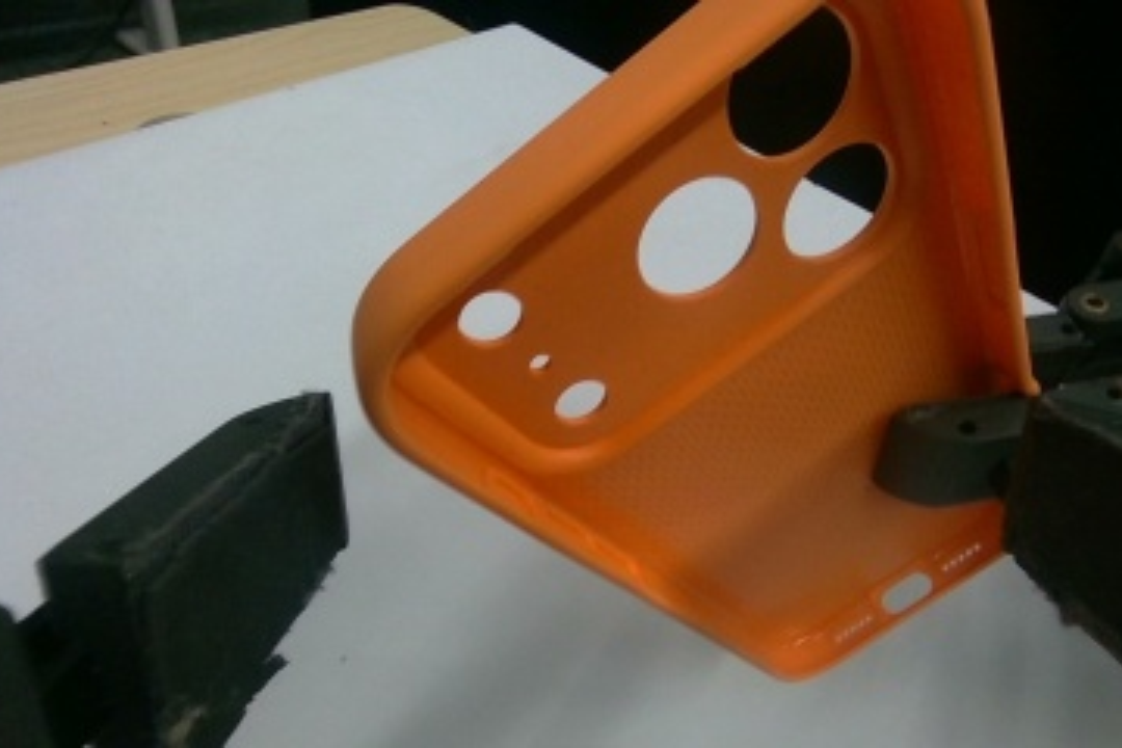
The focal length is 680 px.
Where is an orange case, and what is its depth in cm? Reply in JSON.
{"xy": [699, 487], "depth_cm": 10.0}
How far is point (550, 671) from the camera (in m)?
0.193
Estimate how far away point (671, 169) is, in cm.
6.5
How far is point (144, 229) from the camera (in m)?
0.265
